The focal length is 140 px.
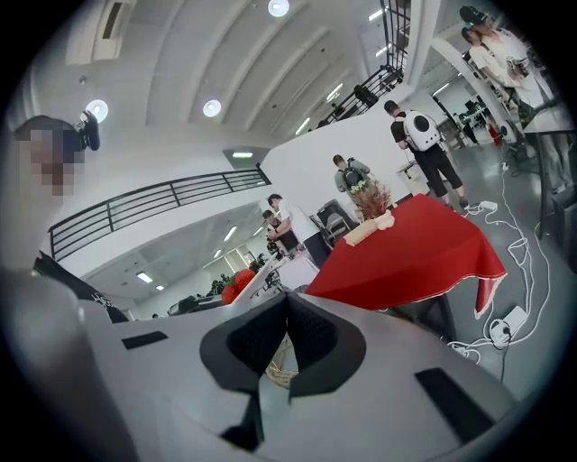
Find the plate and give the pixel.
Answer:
[270,274]

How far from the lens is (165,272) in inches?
141.68

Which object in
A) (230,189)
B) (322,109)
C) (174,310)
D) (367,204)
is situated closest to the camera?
(174,310)

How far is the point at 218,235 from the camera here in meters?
4.311

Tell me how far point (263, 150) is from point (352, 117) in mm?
3834

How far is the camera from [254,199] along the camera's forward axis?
12.468ft

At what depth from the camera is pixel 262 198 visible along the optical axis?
3999 millimetres

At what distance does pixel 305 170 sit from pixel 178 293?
6.402 metres

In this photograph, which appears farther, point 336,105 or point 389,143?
point 336,105

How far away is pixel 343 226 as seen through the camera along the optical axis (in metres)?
2.636

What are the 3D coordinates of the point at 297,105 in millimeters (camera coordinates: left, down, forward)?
(-375, -5156, 4542)

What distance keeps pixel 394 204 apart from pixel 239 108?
20.199 feet

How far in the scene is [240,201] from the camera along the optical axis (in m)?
3.489

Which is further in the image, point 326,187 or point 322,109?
point 322,109

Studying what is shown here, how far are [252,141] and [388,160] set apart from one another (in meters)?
5.076

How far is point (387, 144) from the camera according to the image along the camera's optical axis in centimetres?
246.0

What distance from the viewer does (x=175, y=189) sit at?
2.622 m

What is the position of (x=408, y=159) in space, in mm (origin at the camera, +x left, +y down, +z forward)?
(-2593, -1499, 2192)
